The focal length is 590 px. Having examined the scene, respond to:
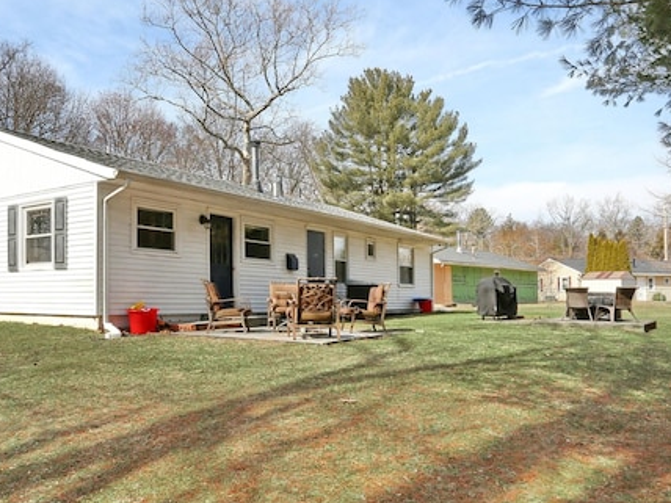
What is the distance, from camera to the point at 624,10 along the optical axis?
468 centimetres

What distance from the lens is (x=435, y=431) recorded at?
399 centimetres

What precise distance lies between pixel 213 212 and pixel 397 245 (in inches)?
337

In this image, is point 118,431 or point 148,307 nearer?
point 118,431

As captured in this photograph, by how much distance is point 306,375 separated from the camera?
19.2 feet

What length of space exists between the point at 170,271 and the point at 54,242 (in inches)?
83.3

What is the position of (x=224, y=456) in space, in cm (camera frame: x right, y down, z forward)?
(-65, 120, 344)

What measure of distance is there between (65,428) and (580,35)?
5.05m

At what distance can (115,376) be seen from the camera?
5.89 meters

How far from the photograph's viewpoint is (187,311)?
11459mm

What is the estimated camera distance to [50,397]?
16.3ft

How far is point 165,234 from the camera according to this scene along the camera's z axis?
1110 centimetres

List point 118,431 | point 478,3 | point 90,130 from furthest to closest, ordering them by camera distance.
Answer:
point 90,130 > point 478,3 > point 118,431

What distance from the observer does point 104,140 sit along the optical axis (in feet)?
102

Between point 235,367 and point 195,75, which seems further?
point 195,75

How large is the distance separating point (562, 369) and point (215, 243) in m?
7.67

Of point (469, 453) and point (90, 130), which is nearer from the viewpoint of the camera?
point (469, 453)

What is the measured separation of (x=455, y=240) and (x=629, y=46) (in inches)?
1190

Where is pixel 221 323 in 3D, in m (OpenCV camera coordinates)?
(-1.98, 1.26, 10.22)

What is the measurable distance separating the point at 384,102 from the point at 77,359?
28904 mm

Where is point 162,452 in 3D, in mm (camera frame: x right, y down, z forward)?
(-1045, 1208, 3522)

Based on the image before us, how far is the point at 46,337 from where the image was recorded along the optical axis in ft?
29.4

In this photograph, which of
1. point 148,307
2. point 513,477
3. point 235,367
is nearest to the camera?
point 513,477
